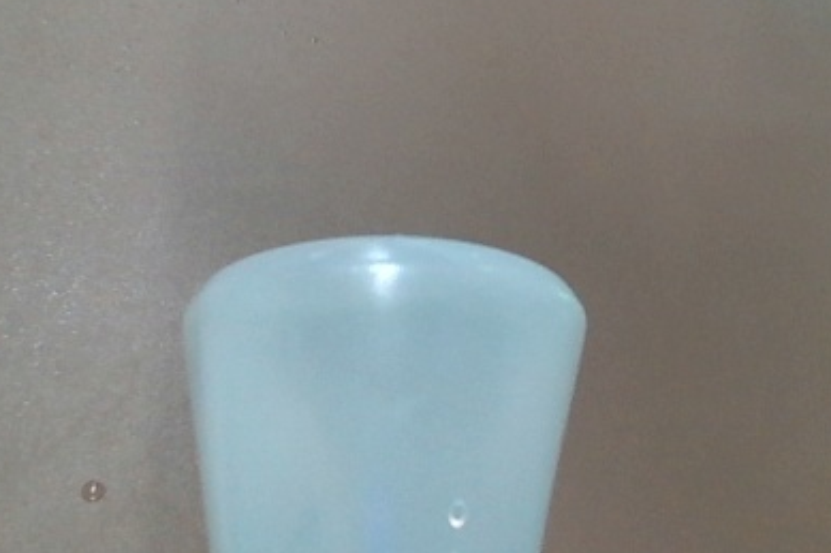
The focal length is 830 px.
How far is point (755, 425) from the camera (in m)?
0.361
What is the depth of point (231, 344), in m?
0.135
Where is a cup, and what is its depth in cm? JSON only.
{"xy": [385, 381], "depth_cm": 12.5}
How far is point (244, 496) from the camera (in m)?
0.119
